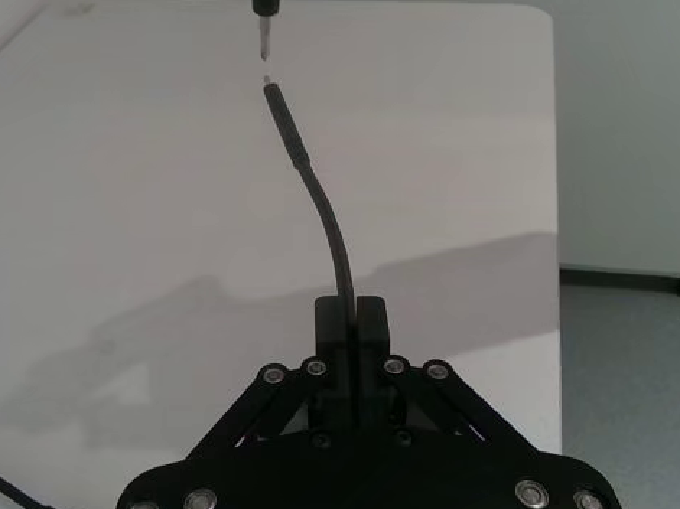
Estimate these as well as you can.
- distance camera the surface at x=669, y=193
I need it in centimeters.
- Depth: 113.4 centimeters.
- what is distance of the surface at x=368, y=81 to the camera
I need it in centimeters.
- 48.7 centimeters or so.
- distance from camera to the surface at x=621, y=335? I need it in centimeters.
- I'd estimate 136.6 centimeters.
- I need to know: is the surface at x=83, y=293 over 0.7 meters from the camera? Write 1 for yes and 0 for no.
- 0
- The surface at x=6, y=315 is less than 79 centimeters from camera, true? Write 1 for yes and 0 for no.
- 1
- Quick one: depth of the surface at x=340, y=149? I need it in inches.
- Approximately 16.7 inches.
